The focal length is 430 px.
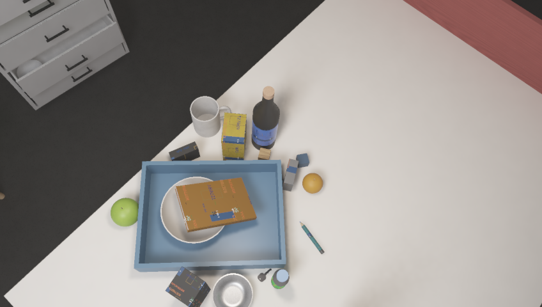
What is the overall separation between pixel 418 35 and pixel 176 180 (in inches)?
39.42

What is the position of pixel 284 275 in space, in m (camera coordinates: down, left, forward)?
(0.308, -0.035, 1.100)

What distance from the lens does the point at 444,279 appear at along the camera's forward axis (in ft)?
4.093

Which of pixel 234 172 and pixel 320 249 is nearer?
pixel 320 249

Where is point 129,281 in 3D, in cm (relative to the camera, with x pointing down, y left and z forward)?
(35.0, 38.9, 119.3)

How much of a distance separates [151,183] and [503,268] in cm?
106.6

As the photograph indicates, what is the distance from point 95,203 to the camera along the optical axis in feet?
6.946

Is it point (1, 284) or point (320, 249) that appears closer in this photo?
point (320, 249)

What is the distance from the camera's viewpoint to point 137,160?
2.216m

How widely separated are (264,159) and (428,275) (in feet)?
1.912

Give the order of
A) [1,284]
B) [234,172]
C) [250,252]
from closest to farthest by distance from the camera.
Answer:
[250,252]
[234,172]
[1,284]

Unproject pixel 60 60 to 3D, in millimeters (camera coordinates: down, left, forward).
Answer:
(-440, 996, 2056)

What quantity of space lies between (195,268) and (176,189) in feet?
0.718

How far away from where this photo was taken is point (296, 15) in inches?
103.62

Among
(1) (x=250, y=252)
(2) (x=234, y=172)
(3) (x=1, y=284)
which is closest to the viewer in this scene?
(1) (x=250, y=252)

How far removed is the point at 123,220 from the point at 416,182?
88.1 cm

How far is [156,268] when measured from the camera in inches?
45.62

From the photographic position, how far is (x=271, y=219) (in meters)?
1.281

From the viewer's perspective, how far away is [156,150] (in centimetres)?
224.2

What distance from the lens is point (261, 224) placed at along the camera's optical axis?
1.274m

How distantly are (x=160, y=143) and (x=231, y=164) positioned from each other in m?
1.097

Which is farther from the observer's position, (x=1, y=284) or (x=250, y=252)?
(x=1, y=284)

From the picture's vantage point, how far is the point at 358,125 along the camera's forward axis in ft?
4.667
